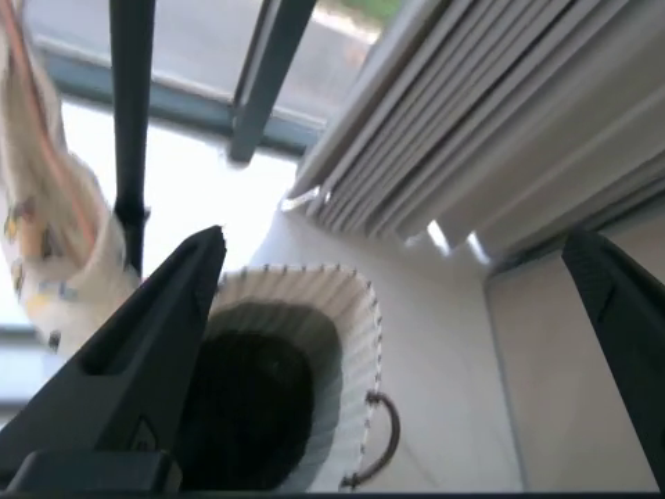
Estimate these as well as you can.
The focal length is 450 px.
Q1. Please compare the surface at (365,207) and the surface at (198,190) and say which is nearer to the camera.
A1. the surface at (198,190)

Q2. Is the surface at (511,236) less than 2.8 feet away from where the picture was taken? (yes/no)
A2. no

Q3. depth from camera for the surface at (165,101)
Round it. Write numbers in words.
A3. four feet

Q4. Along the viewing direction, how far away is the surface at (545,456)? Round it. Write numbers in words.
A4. four feet

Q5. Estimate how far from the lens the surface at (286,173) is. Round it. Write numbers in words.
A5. four feet

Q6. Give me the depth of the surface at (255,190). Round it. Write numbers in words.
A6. four feet

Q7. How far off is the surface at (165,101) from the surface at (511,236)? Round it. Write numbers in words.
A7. four feet

